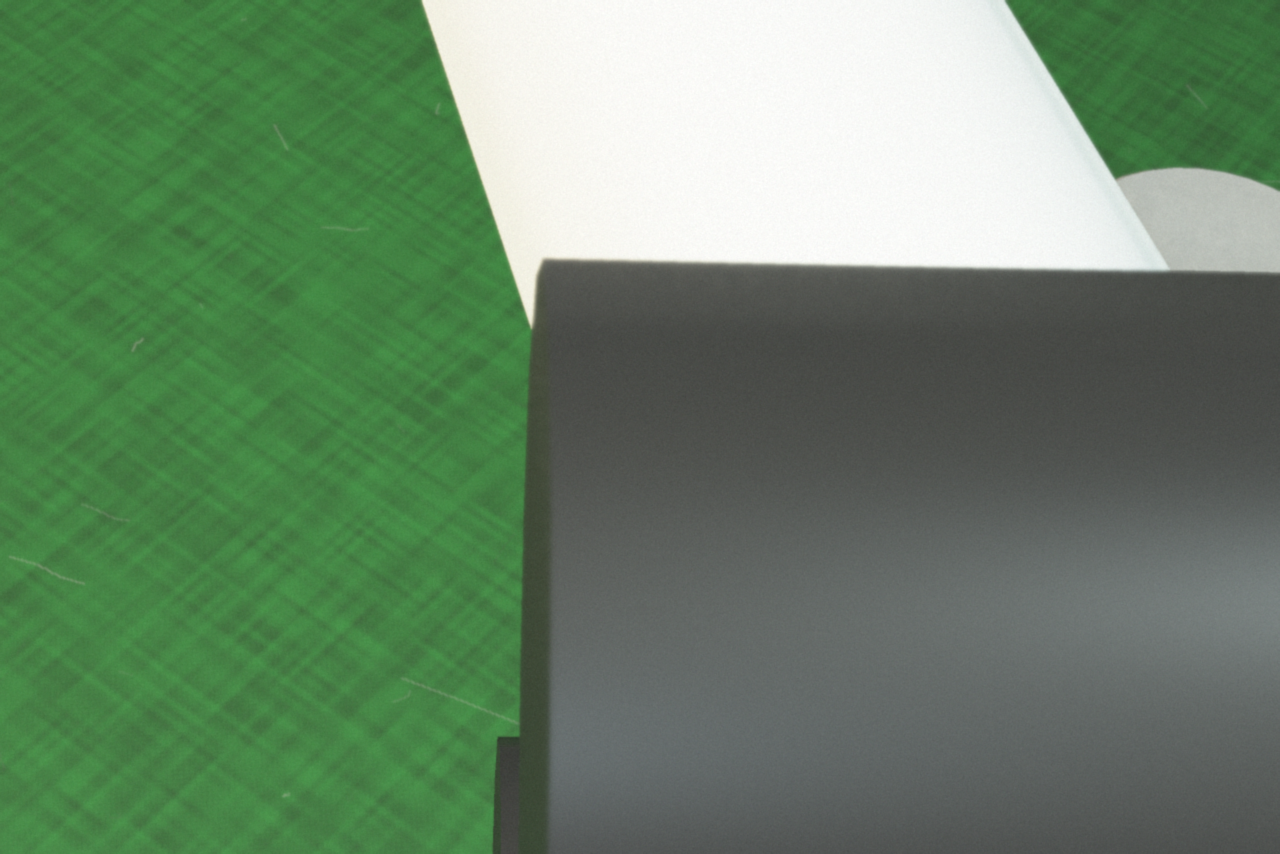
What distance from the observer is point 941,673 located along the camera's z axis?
0.198m

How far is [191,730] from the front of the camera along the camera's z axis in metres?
0.598

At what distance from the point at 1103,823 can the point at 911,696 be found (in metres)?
0.018

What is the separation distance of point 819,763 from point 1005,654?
0.017 meters

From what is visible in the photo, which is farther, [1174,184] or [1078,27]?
[1078,27]

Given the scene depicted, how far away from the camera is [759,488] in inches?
7.96

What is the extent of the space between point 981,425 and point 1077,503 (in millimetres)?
10

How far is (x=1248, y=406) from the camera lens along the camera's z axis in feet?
0.693

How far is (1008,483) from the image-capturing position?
0.670ft

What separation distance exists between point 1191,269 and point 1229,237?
0.014 meters

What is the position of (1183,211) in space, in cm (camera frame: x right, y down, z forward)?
(11.3, -4.5, 53.6)

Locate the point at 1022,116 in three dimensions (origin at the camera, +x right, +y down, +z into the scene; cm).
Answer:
(3.9, -3.1, 26.2)

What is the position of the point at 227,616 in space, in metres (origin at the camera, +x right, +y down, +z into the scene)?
(-0.099, 0.046, 0.620)

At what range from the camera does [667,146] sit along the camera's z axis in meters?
0.260

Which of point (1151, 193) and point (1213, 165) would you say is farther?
point (1213, 165)

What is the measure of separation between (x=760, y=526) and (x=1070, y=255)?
0.058 metres

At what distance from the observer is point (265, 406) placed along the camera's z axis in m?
0.664

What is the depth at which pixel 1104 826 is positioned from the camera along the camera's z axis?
0.649 feet

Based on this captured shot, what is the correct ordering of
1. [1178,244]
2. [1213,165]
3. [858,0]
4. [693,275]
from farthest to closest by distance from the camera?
[1213,165] > [1178,244] > [858,0] > [693,275]

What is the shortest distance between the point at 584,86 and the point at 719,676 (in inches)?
3.80

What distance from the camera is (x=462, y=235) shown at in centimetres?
70.9

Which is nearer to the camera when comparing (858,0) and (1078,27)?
(858,0)

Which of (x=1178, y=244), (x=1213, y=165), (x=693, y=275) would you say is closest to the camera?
(x=693, y=275)
